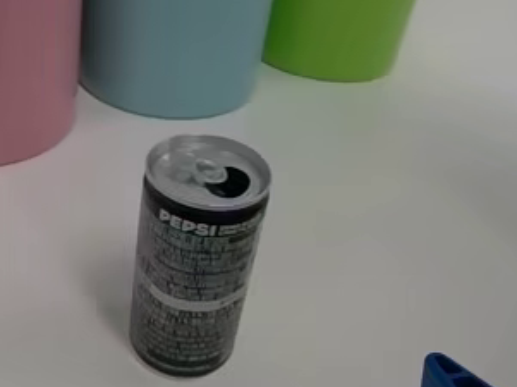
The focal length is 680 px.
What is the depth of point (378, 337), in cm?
34.8
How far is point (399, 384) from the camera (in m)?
0.32
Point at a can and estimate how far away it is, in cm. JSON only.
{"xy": [200, 222], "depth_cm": 26.3}
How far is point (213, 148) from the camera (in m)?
0.29
